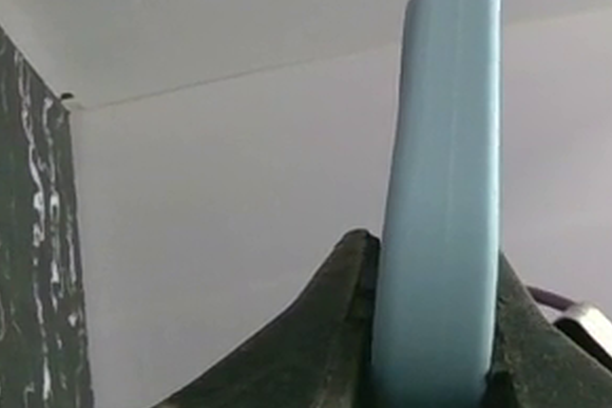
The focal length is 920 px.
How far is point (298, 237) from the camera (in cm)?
92.4
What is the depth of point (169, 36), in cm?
90.2
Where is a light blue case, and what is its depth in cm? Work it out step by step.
Location: (437, 250)
Edges: (376, 308), (492, 316)
Size in pixels = √((492 - 376)² + (316 - 308)²) = 116 px
Physical size ≈ 1.3 cm
Distance from the camera = focal length × physical size / size in pixels = 920 × 1.3 / 116 = 10.3 cm
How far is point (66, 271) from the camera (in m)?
0.82
